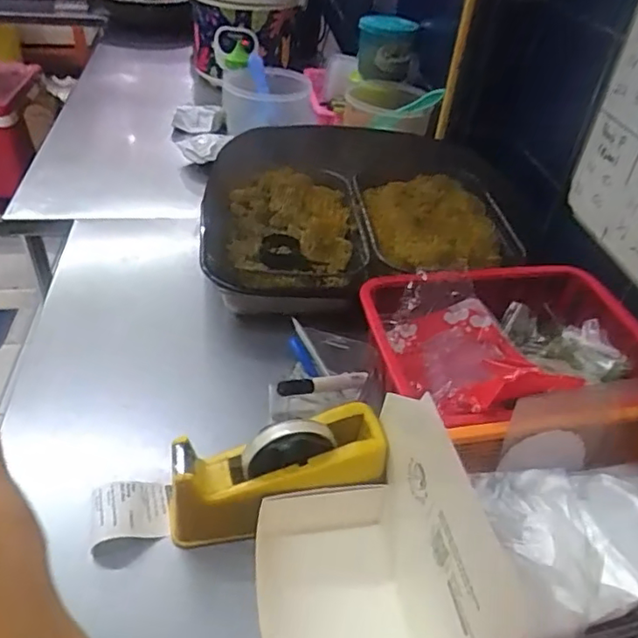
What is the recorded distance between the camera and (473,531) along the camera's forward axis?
397mm

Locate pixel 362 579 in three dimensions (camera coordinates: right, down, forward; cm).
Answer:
(3.9, 23.2, 52.0)

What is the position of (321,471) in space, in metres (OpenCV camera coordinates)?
(0.002, 0.133, 0.509)

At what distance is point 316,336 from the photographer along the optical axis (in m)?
0.689

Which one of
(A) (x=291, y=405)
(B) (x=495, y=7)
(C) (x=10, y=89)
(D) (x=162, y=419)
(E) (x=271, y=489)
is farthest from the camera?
(C) (x=10, y=89)

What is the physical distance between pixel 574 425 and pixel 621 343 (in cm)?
21.5

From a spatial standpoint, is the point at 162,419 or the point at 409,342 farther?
the point at 162,419

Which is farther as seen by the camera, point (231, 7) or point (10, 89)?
point (10, 89)

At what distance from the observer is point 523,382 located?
1.735 ft

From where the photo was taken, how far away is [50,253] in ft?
3.287

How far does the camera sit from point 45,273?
3.365ft

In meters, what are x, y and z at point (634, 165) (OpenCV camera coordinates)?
(0.370, -0.180, 0.684)

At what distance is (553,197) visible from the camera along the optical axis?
2.801ft

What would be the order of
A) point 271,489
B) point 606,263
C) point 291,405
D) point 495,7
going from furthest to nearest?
1. point 495,7
2. point 606,263
3. point 291,405
4. point 271,489

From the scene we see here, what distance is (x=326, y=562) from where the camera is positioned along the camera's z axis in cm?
52.8

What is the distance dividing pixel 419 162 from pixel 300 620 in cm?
75.7

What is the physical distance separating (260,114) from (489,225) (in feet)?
1.788

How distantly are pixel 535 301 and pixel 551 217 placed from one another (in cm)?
16.9

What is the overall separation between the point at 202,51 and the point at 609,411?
1342mm

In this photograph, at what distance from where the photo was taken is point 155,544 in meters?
0.525

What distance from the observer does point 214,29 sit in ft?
4.651

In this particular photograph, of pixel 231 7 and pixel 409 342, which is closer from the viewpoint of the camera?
pixel 409 342

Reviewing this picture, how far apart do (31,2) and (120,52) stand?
707 mm
